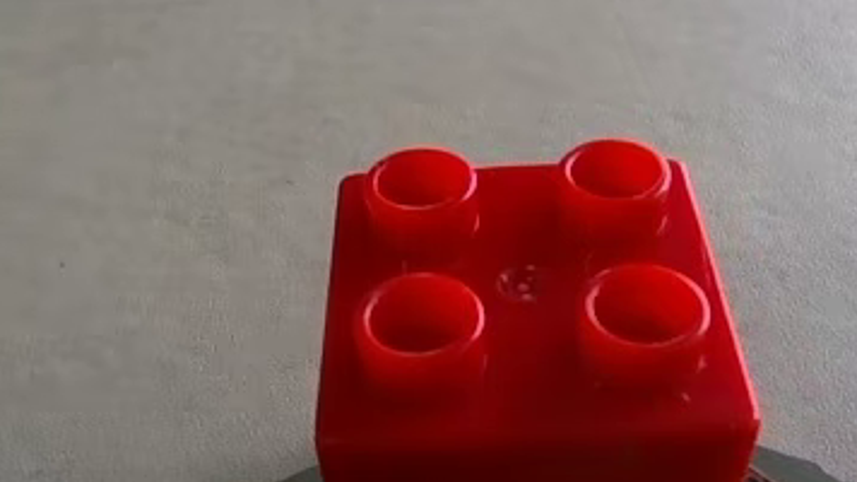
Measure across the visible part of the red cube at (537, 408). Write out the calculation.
True size ≈ 3.1 cm
Edge pixels: (317, 420), (755, 398)
Size in the image = √((755 - 317)² + (420 - 398)²) = 439 px
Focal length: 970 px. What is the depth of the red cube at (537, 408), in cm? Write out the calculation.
Depth = focal length · true size / size in the image = 970 · 3.1 / 439 = 6.8 cm
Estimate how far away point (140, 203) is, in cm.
14.4
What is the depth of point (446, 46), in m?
0.17
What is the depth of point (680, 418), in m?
0.07
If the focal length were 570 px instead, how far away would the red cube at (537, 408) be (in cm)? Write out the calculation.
Depth = focal length · true size / size in the image = 570 · 3.1 / 439 = 4.0 cm
